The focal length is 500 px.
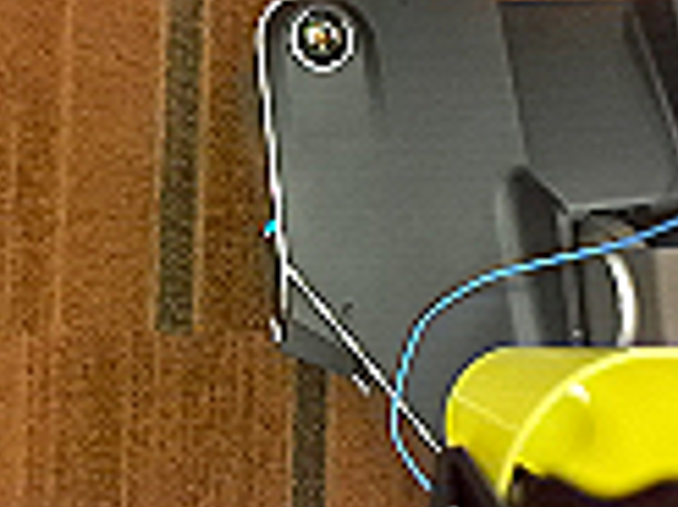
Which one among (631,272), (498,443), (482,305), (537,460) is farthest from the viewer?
(482,305)

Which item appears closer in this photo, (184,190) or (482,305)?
(482,305)

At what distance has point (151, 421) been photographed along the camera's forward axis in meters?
0.699

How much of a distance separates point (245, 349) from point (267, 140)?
1.210 ft

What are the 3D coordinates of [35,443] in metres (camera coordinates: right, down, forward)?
(-0.391, 0.248, 0.689)

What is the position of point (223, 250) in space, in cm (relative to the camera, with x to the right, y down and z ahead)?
(-15.7, -0.4, 70.5)

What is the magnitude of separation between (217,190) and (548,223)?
0.453 meters

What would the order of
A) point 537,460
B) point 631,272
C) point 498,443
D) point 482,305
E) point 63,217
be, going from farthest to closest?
point 63,217 → point 482,305 → point 631,272 → point 537,460 → point 498,443

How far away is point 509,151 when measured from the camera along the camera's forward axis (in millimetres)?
434

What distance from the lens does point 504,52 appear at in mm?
445

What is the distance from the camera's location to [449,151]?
43.3 centimetres

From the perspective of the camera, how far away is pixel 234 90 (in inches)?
28.10

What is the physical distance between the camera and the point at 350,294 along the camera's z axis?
0.419 m

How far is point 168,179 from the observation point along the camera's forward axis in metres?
0.701

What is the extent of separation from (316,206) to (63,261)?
43.5cm

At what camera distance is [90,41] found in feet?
2.292

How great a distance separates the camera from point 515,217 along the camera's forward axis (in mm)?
426

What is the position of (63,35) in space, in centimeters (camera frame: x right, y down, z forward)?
(-36.1, -28.8, 69.7)

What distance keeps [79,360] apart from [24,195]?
0.745 feet

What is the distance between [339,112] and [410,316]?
0.185 metres

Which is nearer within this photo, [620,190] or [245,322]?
[620,190]

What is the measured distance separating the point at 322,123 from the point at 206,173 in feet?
1.052

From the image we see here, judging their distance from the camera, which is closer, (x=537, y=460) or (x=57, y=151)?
(x=537, y=460)
